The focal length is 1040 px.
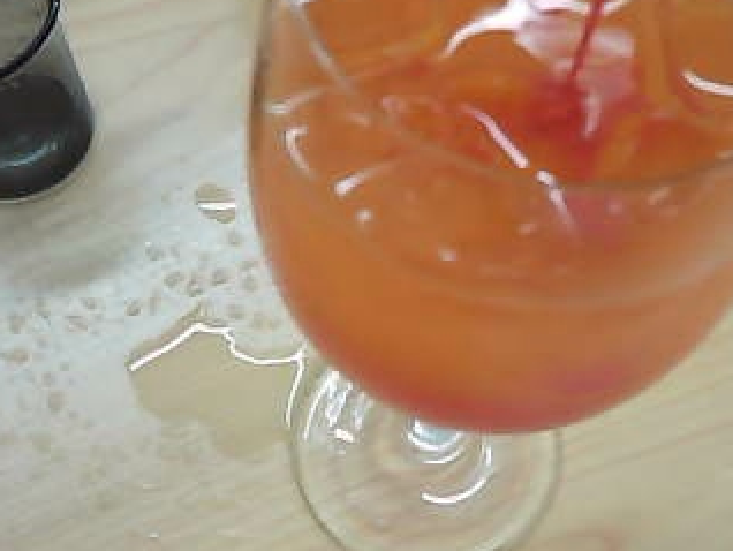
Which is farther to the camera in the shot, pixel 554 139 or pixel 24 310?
pixel 24 310

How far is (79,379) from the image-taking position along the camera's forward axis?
30.0 cm

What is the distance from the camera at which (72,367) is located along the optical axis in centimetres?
30.1

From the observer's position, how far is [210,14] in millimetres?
355

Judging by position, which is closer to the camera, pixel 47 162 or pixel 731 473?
pixel 731 473

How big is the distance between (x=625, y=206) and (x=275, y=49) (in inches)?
1.85

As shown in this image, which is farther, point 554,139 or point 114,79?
point 114,79

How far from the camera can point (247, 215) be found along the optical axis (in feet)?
1.061

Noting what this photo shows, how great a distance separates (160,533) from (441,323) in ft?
0.592

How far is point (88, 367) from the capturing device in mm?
301

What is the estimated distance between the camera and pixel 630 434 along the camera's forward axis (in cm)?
29.6

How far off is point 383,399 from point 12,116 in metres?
0.172

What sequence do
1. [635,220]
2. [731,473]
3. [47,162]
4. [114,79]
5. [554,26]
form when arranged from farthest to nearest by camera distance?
[114,79] → [47,162] → [731,473] → [554,26] → [635,220]

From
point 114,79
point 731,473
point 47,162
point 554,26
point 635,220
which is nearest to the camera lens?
point 635,220

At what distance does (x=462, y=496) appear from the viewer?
0.286 m

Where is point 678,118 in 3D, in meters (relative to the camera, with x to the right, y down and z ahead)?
(0.039, -0.020, 0.131)

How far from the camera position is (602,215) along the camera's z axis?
4.48 inches

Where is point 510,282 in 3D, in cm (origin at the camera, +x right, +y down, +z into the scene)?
(1.6, 0.1, 11.8)

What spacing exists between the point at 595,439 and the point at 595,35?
180mm

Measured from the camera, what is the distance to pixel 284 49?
127 millimetres

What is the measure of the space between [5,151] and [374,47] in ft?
0.643

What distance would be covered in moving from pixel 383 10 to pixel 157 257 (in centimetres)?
19.5

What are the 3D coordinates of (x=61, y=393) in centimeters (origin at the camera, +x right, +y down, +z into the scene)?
(-8.6, 3.3, 29.8)
